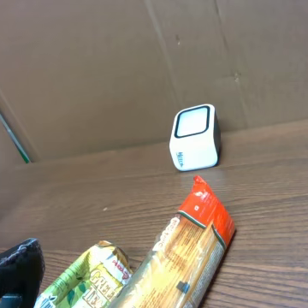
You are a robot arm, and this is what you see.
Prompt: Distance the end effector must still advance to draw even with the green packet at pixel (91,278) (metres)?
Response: roughly 0.154m

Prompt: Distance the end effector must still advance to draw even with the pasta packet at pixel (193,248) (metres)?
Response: roughly 0.158m

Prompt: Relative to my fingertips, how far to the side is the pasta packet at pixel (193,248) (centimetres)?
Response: 1.6cm to the right

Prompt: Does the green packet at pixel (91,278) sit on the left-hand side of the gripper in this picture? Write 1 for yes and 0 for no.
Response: 1

